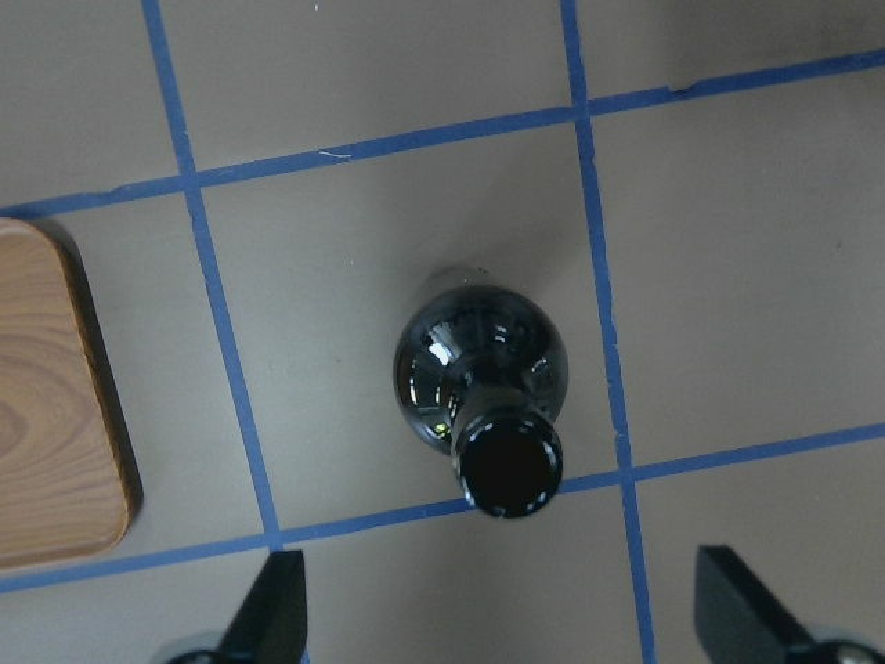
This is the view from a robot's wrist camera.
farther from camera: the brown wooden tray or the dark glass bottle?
The brown wooden tray
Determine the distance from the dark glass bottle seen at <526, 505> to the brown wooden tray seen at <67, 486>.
362 mm
